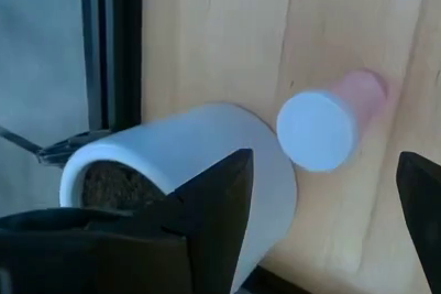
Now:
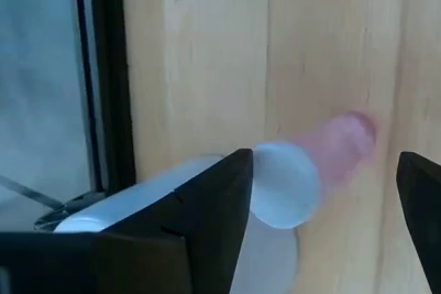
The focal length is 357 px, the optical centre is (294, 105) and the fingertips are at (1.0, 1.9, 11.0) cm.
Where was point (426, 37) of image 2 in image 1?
out of view
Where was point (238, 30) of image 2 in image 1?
out of view
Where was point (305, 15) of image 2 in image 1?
out of view
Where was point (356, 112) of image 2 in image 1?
[372, 71]
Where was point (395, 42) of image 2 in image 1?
[416, 6]
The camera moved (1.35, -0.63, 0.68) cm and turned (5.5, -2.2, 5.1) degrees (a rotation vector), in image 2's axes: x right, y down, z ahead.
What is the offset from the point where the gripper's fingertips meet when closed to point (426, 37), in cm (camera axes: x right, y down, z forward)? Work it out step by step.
Same point in image 1: out of view, so can't triangulate
Depth ≈ 14.0 cm
Right of the camera = (x - centre x) × depth / focal length = (426 - 294) × 14.0 / 357 = 5.2 cm
Down from the camera = (y - centre y) × depth / focal length = (37 - 105) × 14.0 / 357 = -2.7 cm
Offset = (right, down, depth) - fingertips = (5.2, -2.7, 14.0) - (1.0, 1.9, 11.0) = (4.2, -4.6, 3.0) cm
Between the fingers? no
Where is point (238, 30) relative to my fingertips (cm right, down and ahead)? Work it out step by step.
Same point in image 1: out of view, so can't triangulate
Depth ≈ 17.8 cm
Right of the camera = (x - centre x) × depth / focal length = (238 - 294) × 17.8 / 357 = -2.8 cm
Down from the camera = (y - centre y) × depth / focal length = (30 - 105) × 17.8 / 357 = -3.7 cm
Offset = (right, down, depth) - fingertips = (-2.8, -3.7, 17.8) - (1.0, 1.9, 11.0) = (-3.8, -5.6, 6.8) cm
Between the fingers? no
